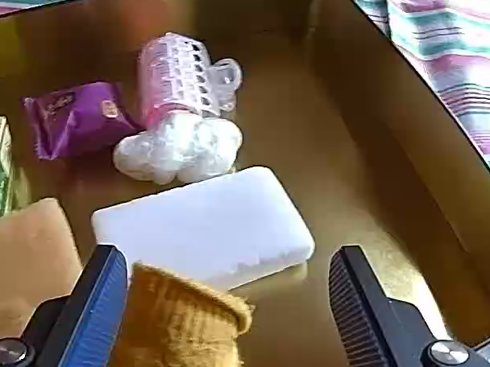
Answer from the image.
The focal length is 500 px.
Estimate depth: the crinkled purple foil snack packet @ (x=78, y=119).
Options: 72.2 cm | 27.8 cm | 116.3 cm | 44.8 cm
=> 27.8 cm
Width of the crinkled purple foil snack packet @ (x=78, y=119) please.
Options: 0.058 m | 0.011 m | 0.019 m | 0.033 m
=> 0.058 m
